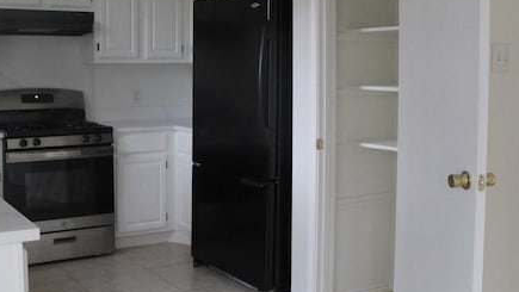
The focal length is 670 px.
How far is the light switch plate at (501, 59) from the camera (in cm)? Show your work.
Endpoints: (500, 42), (500, 72)
Real size ≈ 12.6 cm
Size in pixels = 72 - 42 = 30 px
Depth = focal length × real size / size in pixels = 670 × 12.6 / 30 = 281.4 cm
